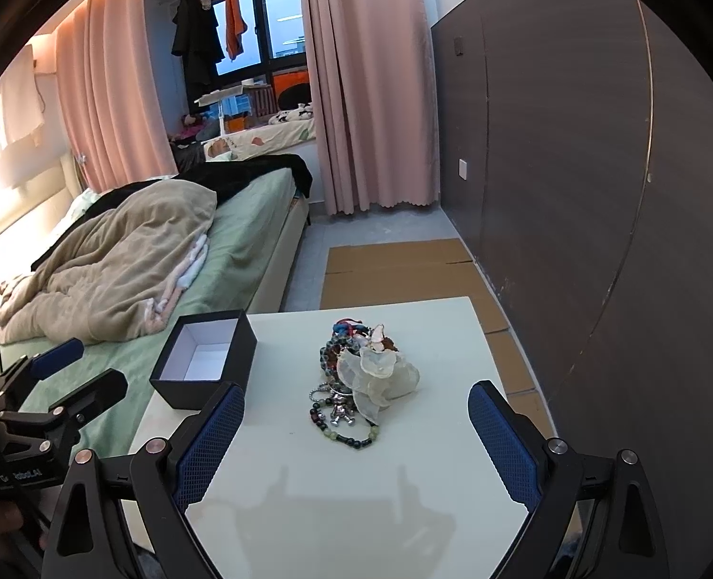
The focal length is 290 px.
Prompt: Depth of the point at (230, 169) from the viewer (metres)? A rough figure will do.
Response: 1.14

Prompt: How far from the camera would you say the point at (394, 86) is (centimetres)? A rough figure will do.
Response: 130

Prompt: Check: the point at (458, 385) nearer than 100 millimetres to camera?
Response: No.

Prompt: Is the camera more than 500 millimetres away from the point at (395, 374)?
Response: No.

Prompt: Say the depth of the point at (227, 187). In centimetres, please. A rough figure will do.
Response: 103

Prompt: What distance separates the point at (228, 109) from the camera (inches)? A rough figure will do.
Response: 77

